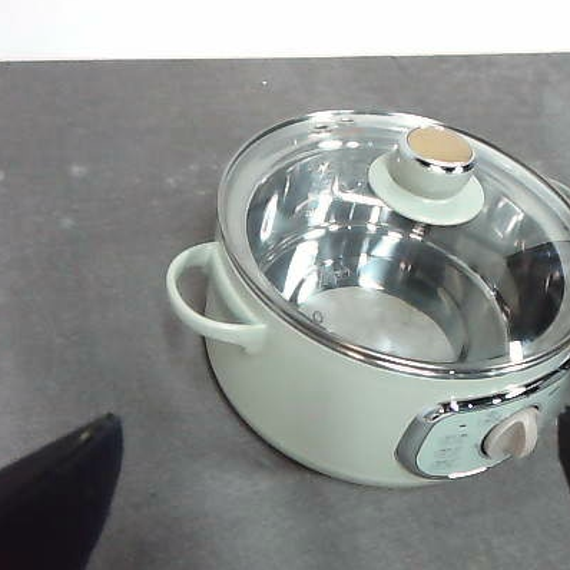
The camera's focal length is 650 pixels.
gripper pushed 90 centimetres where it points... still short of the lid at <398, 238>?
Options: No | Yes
No
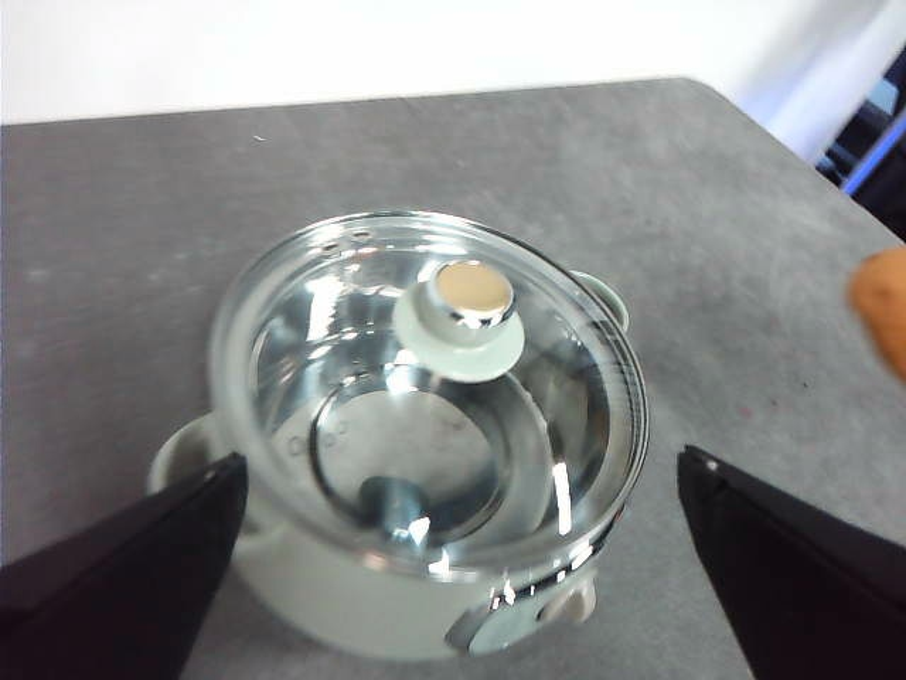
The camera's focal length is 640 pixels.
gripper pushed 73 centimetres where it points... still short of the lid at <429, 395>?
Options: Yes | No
No
